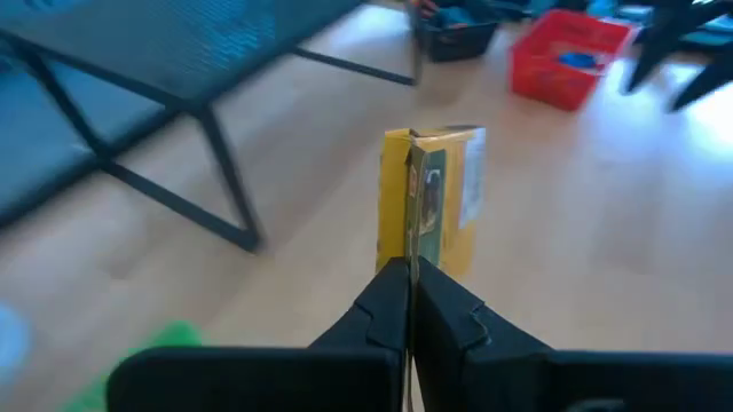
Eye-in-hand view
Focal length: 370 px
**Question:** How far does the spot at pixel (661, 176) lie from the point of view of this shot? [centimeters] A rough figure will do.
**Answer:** I'd estimate 38 cm.

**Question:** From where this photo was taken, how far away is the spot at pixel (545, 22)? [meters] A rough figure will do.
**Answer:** I'd estimate 0.51 m.

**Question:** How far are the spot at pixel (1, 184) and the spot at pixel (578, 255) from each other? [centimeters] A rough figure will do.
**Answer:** approx 58 cm

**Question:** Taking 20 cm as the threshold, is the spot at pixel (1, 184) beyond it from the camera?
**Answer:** Yes.

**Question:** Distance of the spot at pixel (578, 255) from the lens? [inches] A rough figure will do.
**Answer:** Estimated at 13 in.

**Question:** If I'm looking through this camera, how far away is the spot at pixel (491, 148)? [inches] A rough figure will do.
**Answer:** 16 in from the camera.

